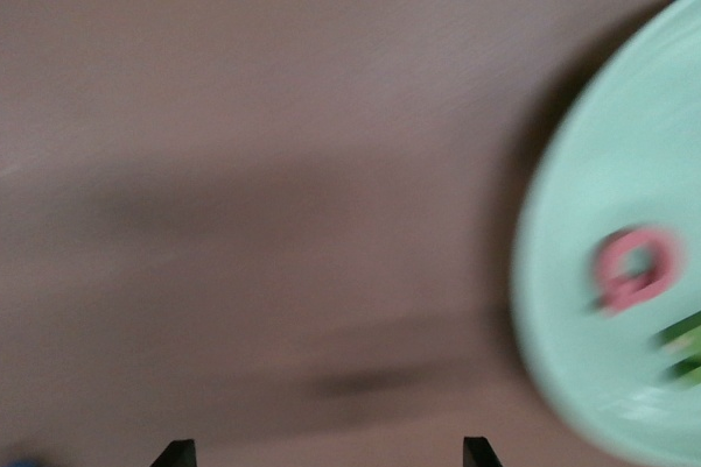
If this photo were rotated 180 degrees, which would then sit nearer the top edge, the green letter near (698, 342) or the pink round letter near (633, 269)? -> the green letter
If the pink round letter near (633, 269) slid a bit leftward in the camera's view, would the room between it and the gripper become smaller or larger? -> smaller
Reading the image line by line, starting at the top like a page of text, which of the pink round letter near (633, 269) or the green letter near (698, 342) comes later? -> the green letter
